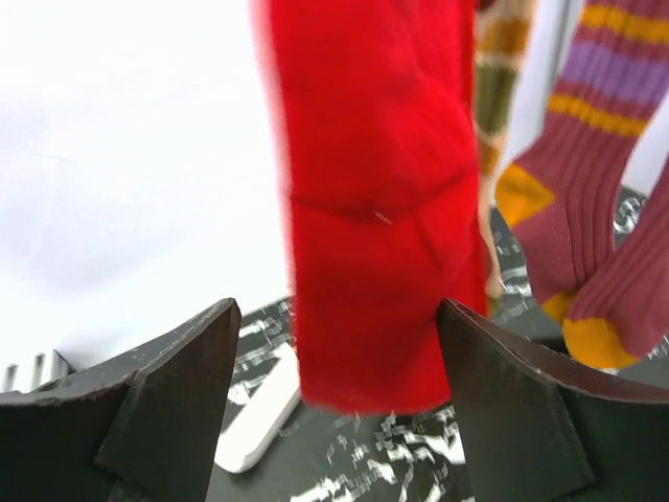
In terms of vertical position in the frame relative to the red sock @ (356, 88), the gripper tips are further down.
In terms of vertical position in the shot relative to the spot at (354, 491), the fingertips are further up.
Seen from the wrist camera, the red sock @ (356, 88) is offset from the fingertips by 7 millimeters to the right.
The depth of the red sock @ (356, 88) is 116 millimeters.
